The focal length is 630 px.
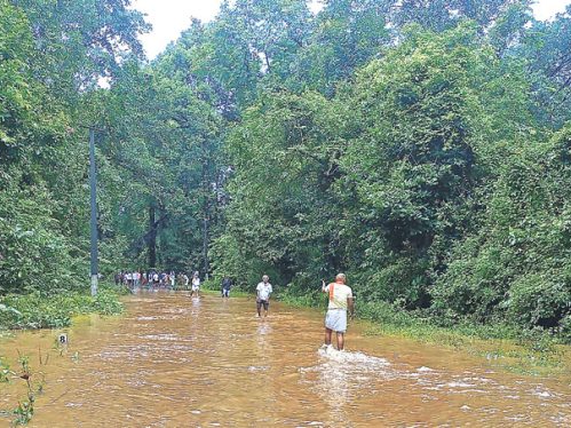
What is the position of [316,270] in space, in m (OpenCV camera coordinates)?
(1.45, 2.66, 29.40)

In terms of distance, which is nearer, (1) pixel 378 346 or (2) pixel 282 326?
(1) pixel 378 346

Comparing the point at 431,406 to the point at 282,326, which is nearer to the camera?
the point at 431,406

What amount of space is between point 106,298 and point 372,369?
15.5 m

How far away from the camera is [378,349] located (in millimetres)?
13375

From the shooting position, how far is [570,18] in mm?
37174

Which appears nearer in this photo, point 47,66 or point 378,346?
point 378,346

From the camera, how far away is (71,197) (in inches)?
1146

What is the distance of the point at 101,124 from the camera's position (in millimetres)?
33614

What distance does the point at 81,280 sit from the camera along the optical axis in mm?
26979

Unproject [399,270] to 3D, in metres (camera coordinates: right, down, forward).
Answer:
(3.87, 1.91, 21.14)

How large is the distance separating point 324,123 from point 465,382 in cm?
1798

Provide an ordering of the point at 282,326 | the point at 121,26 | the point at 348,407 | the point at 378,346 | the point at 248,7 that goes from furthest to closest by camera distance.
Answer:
the point at 248,7, the point at 121,26, the point at 282,326, the point at 378,346, the point at 348,407

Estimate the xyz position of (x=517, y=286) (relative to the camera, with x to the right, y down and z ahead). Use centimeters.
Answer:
(576, 180, 1549)

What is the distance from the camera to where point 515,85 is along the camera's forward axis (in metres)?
28.3

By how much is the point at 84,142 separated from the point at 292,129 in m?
11.9

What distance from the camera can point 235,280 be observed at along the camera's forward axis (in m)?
44.2

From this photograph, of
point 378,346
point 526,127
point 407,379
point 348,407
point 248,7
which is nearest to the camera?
point 348,407

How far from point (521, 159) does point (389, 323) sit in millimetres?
6089

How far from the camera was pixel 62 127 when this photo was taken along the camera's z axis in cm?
2374

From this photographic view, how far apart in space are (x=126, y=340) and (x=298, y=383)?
628 centimetres

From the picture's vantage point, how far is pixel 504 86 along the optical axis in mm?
28108

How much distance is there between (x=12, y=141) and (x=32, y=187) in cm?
565
